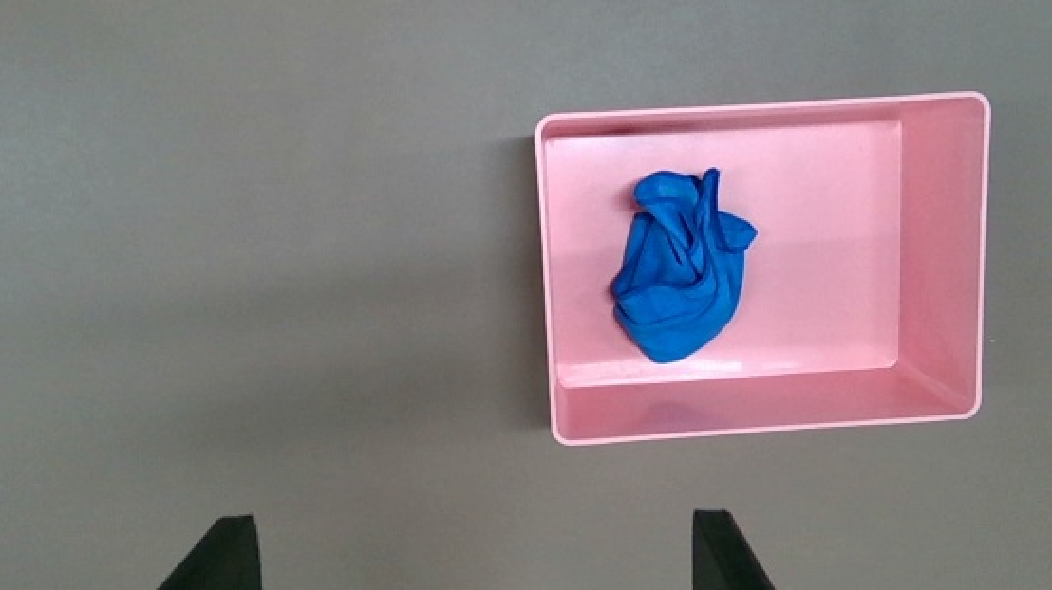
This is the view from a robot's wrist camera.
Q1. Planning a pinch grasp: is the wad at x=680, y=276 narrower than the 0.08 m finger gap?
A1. No

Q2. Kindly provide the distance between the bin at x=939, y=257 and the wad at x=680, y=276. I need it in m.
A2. 0.207 m

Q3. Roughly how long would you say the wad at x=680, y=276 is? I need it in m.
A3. 0.160 m

